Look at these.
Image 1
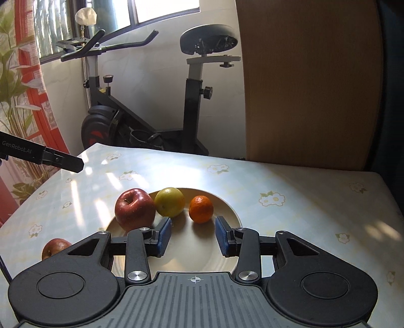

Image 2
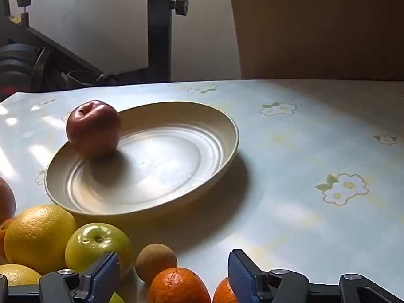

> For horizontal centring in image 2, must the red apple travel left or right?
Right.
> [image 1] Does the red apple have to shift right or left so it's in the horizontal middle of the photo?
Right.
